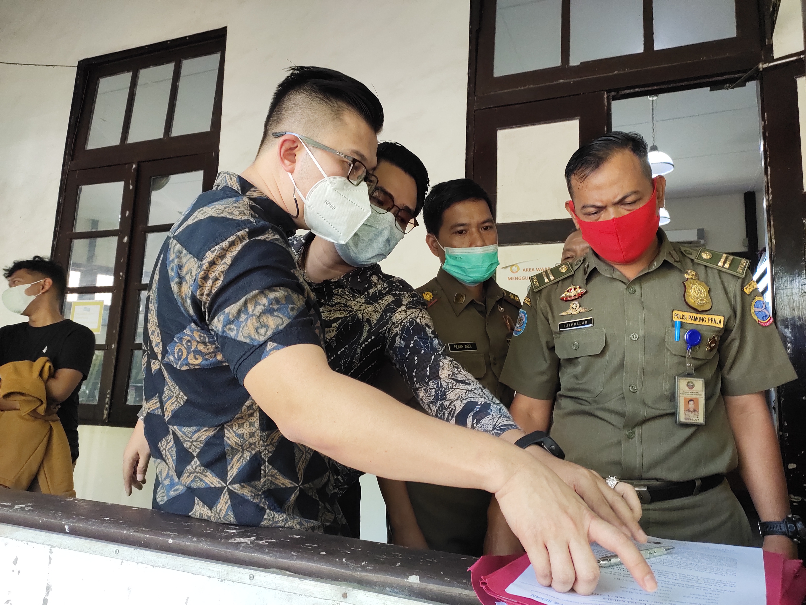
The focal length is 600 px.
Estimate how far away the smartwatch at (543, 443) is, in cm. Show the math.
Edge pixels: (514, 442), (565, 456)
True size ≈ 7.3 cm
Size in the image = sqrt((565 - 514)^2 + (456 - 442)^2) = 53 px
Distance from the camera = focal length * true size / size in the image = 600 * 7.3 / 53 = 82.6 cm
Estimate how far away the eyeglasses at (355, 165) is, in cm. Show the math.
Edge pixels: (273, 132), (372, 193)
True size ≈ 19.5 cm
Size in the image = sqrt((372 - 273)^2 + (193 - 132)^2) = 116 px
Distance from the camera = focal length * true size / size in the image = 600 * 19.5 / 116 = 100.9 cm
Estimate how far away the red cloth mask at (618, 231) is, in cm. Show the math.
Edge pixels: (581, 233), (656, 193)
True size ≈ 15.3 cm
Size in the image = sqrt((656 - 581)^2 + (233 - 193)^2) = 85 px
Distance from the camera = focal length * true size / size in the image = 600 * 15.3 / 85 = 108.0 cm
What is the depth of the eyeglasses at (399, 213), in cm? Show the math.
Edge pixels: (373, 192), (414, 228)
True size ≈ 11.4 cm
Size in the image = sqrt((414 - 373)^2 + (228 - 192)^2) = 55 px
Distance from the camera = focal length * true size / size in the image = 600 * 11.4 / 55 = 124.4 cm
